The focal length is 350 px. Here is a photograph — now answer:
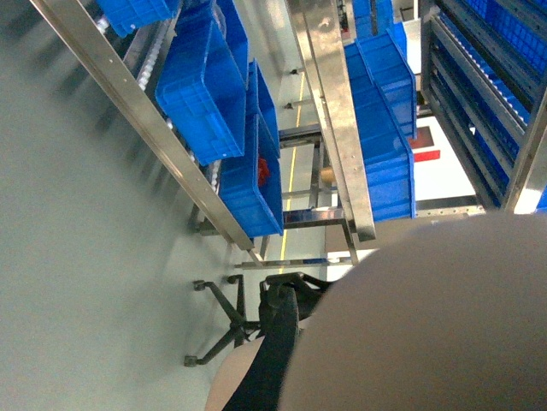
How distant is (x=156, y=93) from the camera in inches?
39.74

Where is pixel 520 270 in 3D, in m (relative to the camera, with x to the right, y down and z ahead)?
(0.043, 0.010, 0.061)

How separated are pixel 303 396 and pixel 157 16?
1.028 meters

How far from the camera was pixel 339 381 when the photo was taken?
0.063 m

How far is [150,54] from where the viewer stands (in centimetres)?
105.4

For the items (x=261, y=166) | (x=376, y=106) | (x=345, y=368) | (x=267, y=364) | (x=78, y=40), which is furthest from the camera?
(x=261, y=166)

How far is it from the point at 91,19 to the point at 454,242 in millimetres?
986

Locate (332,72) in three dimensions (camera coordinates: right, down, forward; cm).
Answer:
(12.2, -34.6, 83.9)

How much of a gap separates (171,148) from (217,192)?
0.283 meters

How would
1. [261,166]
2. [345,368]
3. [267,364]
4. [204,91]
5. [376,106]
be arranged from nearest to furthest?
[345,368], [267,364], [204,91], [376,106], [261,166]

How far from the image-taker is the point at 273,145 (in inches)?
68.04

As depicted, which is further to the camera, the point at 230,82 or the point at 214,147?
the point at 230,82

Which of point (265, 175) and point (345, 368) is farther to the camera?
point (265, 175)

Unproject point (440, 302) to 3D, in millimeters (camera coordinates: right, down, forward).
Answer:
(29, 16, 62)

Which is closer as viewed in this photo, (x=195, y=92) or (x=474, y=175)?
(x=195, y=92)

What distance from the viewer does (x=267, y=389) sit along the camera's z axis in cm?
8.7

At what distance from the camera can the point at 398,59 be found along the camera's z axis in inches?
59.50

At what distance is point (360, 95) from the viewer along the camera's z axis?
4.461ft

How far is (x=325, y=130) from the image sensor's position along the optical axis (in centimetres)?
97.2

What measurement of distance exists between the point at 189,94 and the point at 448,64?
114.7cm

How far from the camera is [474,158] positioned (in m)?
1.371

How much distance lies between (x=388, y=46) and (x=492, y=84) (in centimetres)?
60.4

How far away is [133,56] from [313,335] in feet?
3.620
